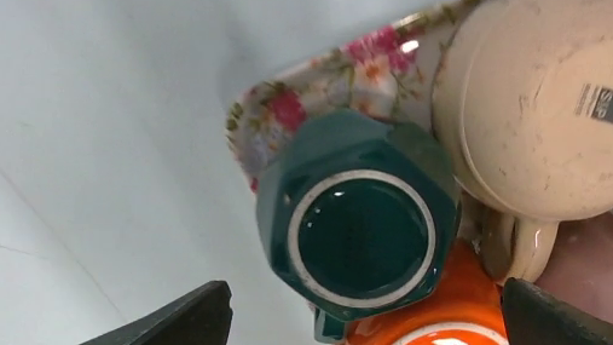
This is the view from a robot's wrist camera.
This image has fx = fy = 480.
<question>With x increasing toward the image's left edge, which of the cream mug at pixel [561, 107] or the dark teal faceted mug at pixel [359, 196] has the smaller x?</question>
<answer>The cream mug</answer>
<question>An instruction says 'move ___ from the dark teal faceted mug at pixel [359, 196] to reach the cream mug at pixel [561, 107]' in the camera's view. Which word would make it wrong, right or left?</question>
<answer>Left</answer>
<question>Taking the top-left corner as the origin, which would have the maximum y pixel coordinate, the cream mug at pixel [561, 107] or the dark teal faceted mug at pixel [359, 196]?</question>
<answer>The dark teal faceted mug</answer>
